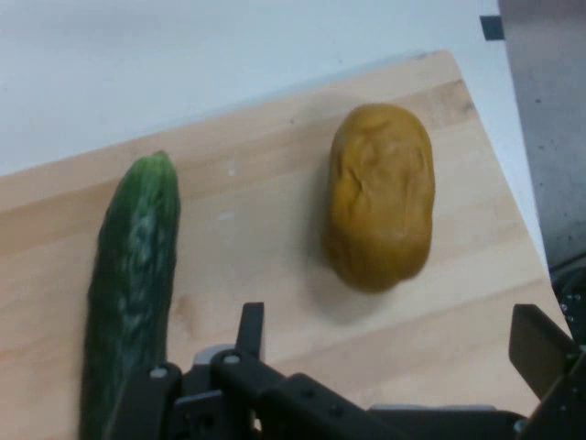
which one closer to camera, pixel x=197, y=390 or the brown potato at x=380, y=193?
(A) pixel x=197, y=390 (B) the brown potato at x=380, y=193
(A) pixel x=197, y=390
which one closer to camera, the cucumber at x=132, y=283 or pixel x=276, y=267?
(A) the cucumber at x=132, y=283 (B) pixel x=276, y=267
(A) the cucumber at x=132, y=283
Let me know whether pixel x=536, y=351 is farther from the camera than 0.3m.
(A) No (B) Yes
(A) No
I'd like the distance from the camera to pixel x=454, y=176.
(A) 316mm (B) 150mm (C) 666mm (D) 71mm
(A) 316mm
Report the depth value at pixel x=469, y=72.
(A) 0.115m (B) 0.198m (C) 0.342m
(C) 0.342m
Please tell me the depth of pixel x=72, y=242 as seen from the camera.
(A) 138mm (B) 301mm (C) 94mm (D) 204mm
(B) 301mm
